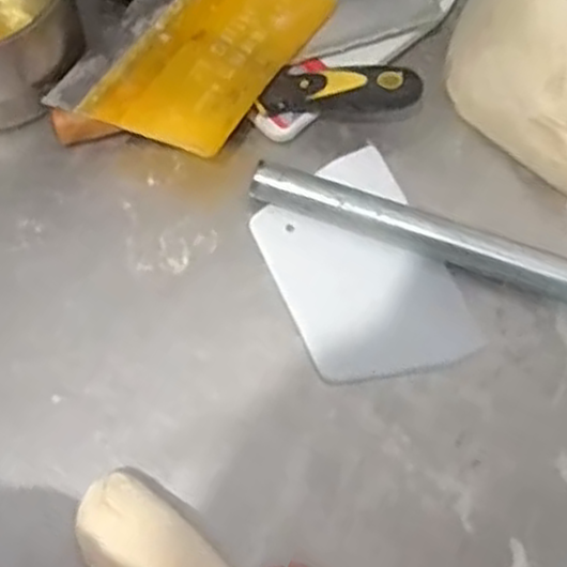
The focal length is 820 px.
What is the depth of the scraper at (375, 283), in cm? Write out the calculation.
Endpoints: (324, 166), (427, 369)
Actual size ≈ 14.7 cm
Size in the image = √((427 − 324)² + (369 − 166)²) = 228 px
Depth = focal length × actual size ÷ size in the image = 820 × 14.7 ÷ 228 = 52.9 cm
